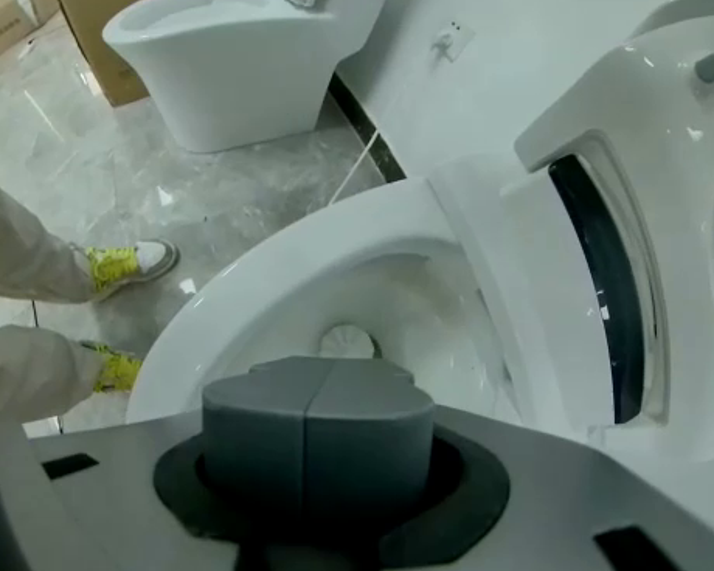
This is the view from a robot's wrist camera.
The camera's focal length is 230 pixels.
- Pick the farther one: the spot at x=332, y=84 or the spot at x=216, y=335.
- The spot at x=332, y=84.
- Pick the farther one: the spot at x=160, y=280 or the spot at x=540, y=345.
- The spot at x=160, y=280.
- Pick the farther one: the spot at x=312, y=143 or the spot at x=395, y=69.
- The spot at x=312, y=143.
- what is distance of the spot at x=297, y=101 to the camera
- 53.9 centimeters.
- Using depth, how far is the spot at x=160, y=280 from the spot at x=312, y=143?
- 61.3 centimeters.
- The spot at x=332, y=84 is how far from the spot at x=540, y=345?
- 99.6 centimeters.
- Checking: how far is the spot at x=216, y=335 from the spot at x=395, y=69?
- 73.8 centimeters.
